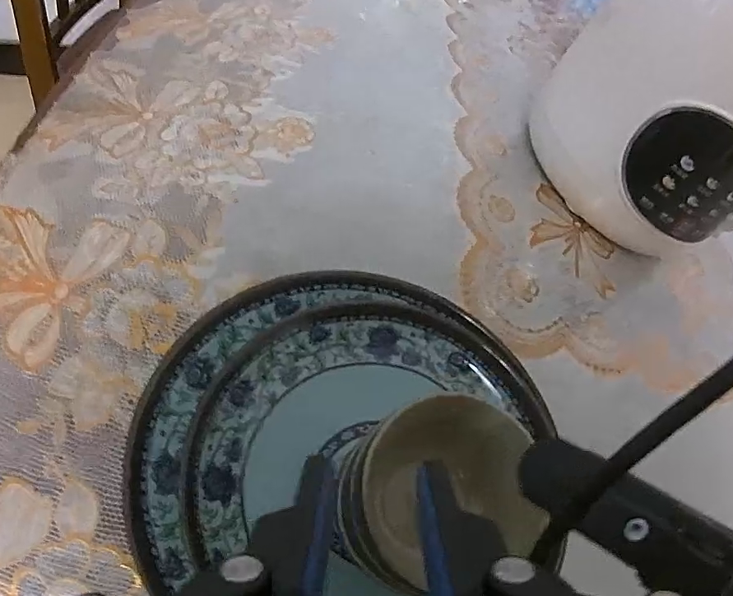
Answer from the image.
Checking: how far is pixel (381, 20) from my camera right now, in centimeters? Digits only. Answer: 38.4
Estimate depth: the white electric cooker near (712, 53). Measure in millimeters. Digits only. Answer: 194
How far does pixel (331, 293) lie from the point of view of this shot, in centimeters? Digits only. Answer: 20.8
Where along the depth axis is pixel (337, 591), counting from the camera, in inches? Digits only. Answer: 6.1
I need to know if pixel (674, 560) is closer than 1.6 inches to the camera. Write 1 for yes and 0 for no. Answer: 0
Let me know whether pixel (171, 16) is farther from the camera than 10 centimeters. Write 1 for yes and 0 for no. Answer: 1
